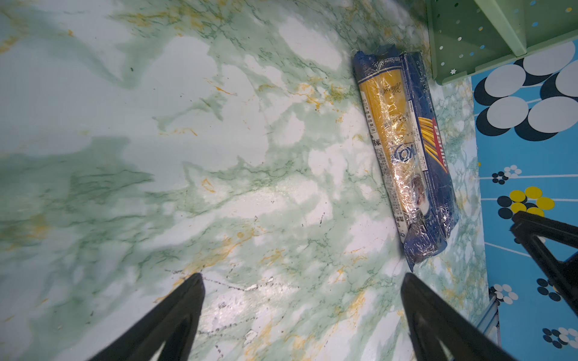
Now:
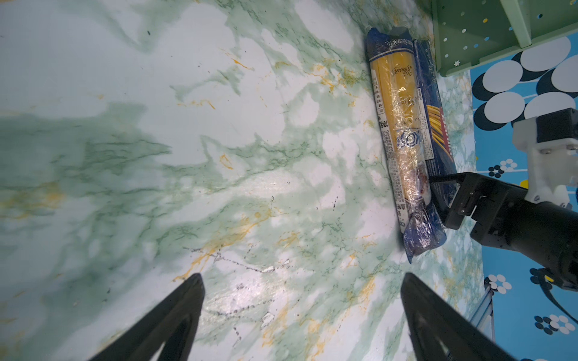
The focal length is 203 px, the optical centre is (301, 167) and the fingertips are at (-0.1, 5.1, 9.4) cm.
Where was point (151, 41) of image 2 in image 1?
[134, 77]
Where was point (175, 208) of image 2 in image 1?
[157, 233]
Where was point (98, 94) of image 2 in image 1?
[83, 130]
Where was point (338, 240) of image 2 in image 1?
[325, 256]
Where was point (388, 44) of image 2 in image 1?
[375, 66]
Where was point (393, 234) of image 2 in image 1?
[386, 247]
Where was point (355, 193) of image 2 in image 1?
[344, 208]
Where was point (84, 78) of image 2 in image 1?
[69, 117]
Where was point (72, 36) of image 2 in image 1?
[58, 78]
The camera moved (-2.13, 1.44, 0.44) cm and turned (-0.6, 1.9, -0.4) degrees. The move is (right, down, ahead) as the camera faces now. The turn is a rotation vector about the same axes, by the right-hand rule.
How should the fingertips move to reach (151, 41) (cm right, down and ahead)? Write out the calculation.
Same point in image 1: (134, 77)
Lens distortion: small, but non-square pixels can throw off triangulation
Depth by eye ≈ 12.2 cm
Right of the camera ≈ -9.1 cm
Down from the camera ≈ -7.1 cm
From the fingertips = (right, down, depth) - fingertips = (-9.1, -7.1, 12.2) - (-0.1, 5.1, 9.4) = (-9.0, -12.2, 2.8) cm
Between the fingers? no
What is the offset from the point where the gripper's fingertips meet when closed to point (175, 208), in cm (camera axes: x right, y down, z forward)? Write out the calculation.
Same point in image 1: (157, 233)
Lens distortion: small
With the camera's turn undone = (157, 233) rotated by (0.6, -1.9, 0.4) degrees = (147, 231)
Parallax in x = 147 - 175 = -28 px
Pixels from centre = 147 - 301 = -154 px
Depth = (focal length × move right - pixels from centre × move ahead) / parallax = (203 × (-2.13) - (-154) × 0.44) / (-28) = (-432.39 - (-67.76)) / (-28) = -364.63 / (-28) = 13.0 cm
Right of the camera ≈ -8.2 cm
Down from the camera ≈ 2.5 cm
From the fingertips = (right, down, depth) - fingertips = (-8.2, 2.5, 13.0) - (-0.1, 5.1, 9.4) = (-8.1, -2.6, 3.6) cm
Between the fingers? no
